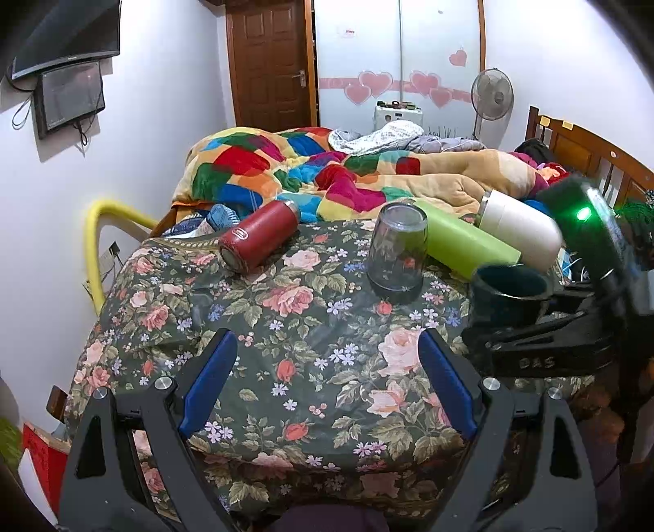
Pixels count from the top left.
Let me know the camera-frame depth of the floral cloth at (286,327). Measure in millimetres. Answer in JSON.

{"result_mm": 258}

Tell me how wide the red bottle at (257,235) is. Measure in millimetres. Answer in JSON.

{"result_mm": 60}

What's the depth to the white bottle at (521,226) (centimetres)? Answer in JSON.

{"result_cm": 26.2}

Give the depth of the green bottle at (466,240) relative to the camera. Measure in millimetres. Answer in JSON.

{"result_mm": 264}

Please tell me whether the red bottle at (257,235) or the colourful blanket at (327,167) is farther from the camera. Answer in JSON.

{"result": "colourful blanket"}

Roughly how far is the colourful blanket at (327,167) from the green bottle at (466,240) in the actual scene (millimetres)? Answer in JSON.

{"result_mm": 549}

